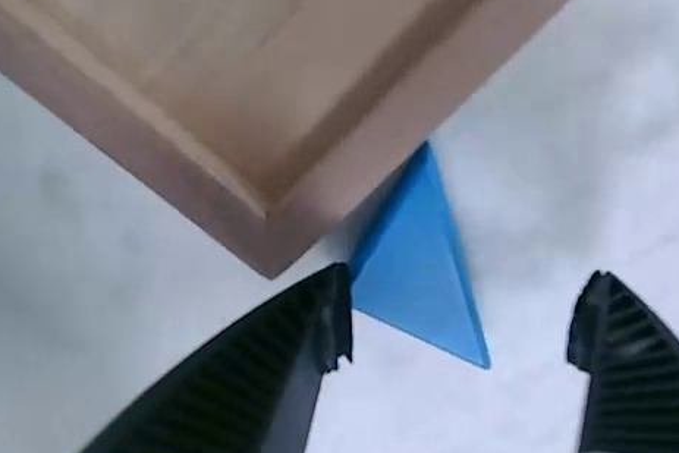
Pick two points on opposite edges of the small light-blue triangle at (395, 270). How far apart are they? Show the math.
Physical size ≈ 2.2 cm
Opposite edges: (352, 281), (463, 254)
Size in pixels = √((463 - 352)² + (281 - 254)²) = 114 px
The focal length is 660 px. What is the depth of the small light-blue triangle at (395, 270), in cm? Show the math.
Depth = focal length × physical size / size in pixels = 660 × 2.2 / 114 = 12.7 cm
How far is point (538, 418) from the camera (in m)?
0.153
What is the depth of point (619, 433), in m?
0.084
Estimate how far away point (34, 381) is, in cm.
14.9
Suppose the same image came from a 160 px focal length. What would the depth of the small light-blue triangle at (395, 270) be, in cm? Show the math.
Depth = focal length × physical size / size in pixels = 160 × 2.2 / 114 = 3.1 cm
